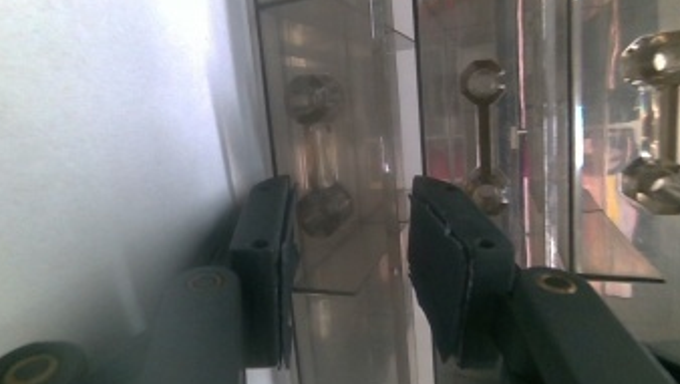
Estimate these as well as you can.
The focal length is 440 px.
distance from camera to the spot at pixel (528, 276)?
67 millimeters from the camera.

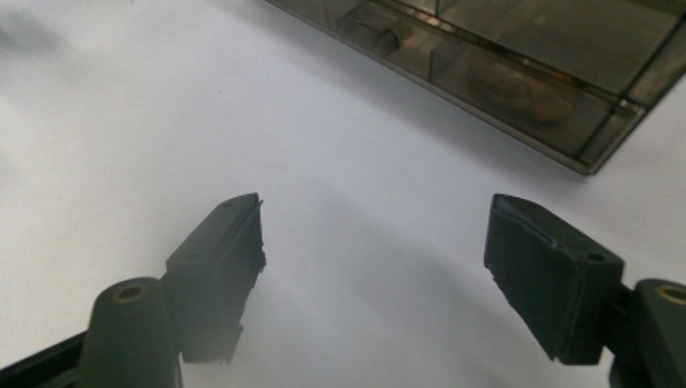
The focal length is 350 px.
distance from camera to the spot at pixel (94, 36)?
238 millimeters from the camera.

